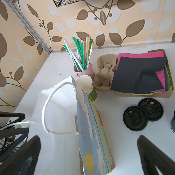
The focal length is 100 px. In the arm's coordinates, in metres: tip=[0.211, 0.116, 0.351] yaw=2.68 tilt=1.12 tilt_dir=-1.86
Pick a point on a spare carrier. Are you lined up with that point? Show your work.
Spare carrier: at (104, 72)
Spot straight below the gripper: (120, 154)
Offset right in the image ≈ -0.008 m
Offset up in the image ≈ 0.323 m
Image right, in the arm's axes = (cos(yaw), sin(yaw)) = (cos(2.68), sin(2.68)) = (-0.895, 0.445)
Image up, in the arm's axes = (-sin(yaw), cos(yaw)) = (-0.445, -0.895)
Move = offset right × image right + offset up × image up = -0.008 × (-0.895, 0.445) + 0.323 × (-0.445, -0.895) = (-0.137, -0.293) m
Target = tip + move = (0.211, 0.116) + (-0.137, -0.293) = (0.074, -0.177) m
Distance to move = √((-0.137)² + (-0.293)²) = 0.323 m
Lined up (within 0.02 m)? 0.323 ≥ 0.02, so no
